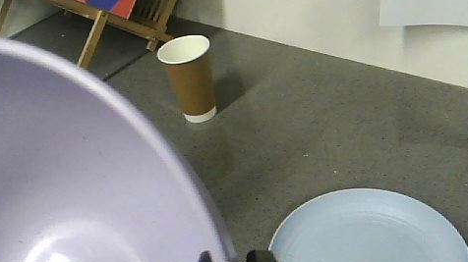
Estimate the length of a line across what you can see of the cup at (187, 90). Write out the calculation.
Physical span ≈ 14.6 cm
Endpoints: (181, 36), (191, 122)
Span in pixels = √((191 - 181)² + (122 - 36)²) = 87 px
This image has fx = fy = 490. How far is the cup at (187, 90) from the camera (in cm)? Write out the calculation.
Depth = focal length · physical span / span in pixels = 490 · 14.6 / 87 = 82.2 cm
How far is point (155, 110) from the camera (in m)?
0.908
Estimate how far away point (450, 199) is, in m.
0.625
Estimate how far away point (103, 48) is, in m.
1.146
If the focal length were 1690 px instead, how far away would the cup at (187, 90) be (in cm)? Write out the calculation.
Depth = focal length · physical span / span in pixels = 1690 · 14.6 / 87 = 283.6 cm
